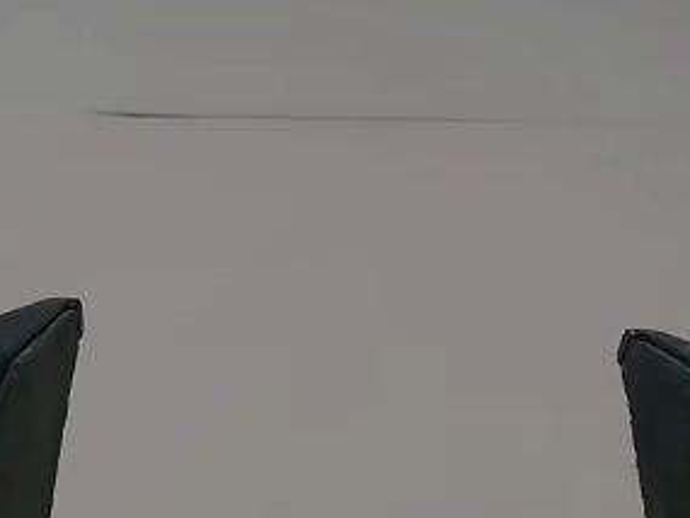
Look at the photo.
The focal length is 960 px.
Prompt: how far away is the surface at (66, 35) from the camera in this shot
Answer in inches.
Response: About 19.9 in.

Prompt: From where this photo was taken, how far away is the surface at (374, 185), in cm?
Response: Roughly 35.1 cm from the viewpoint.

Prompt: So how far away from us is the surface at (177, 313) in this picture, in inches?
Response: 11.1 in, roughly.

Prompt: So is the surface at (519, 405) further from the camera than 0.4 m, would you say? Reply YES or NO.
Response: NO.

